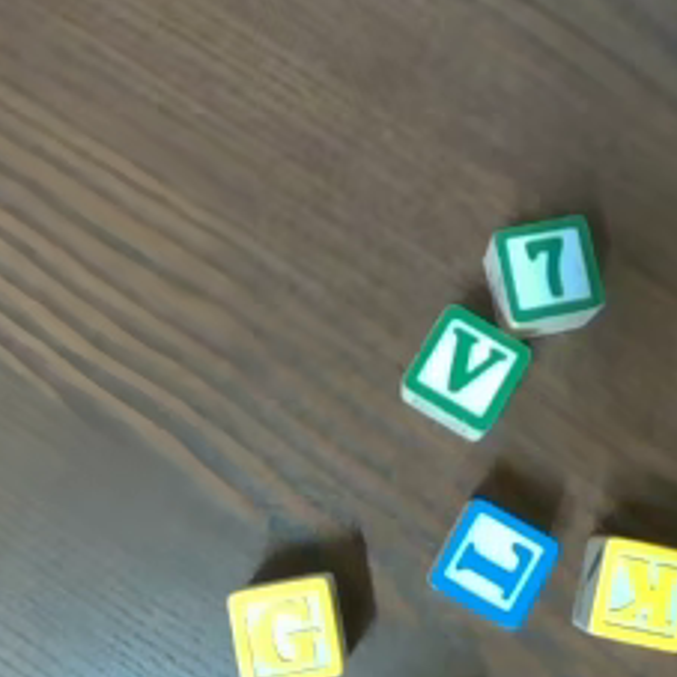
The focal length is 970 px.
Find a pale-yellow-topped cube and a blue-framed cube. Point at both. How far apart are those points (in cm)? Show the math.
Pale-yellow-topped cube: at (287, 627), depth ~ 28.6 cm
Blue-framed cube: at (493, 562), depth ~ 29.0 cm
Offset in the image plane ~ 6.4 cm
Depth offset = 29.0 - 28.6 = 0.4 cm
Straight-line distance = sqrt(offset in the image plane**2 + depth offset**2) = sqrt(6.4**2 + 0.4**2) = 6.4 cm
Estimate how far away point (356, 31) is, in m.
0.329
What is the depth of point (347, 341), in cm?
32.2
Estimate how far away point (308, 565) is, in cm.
31.7
